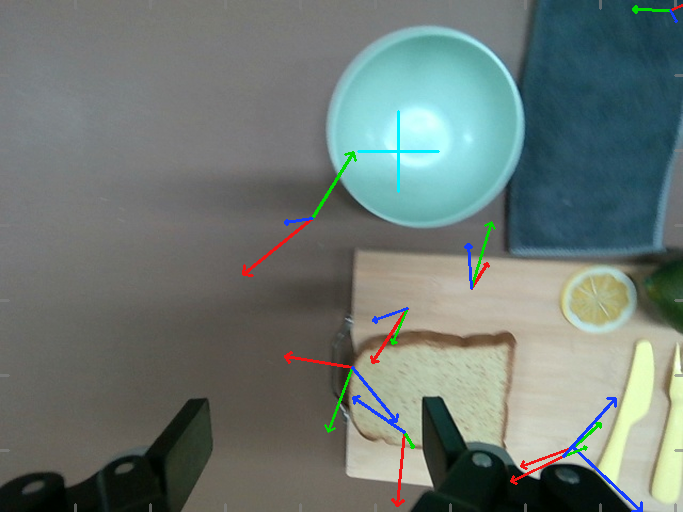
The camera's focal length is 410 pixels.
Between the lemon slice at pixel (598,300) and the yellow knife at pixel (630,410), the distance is 0.111 m.
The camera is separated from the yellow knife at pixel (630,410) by 0.365 m.
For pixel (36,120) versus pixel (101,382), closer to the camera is pixel (36,120).
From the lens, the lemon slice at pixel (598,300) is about 0.343 m away.
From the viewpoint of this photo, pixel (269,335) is 0.401 m away.
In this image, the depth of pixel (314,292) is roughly 0.385 m.
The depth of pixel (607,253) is 0.342 m.
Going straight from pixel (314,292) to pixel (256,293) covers 0.056 m.
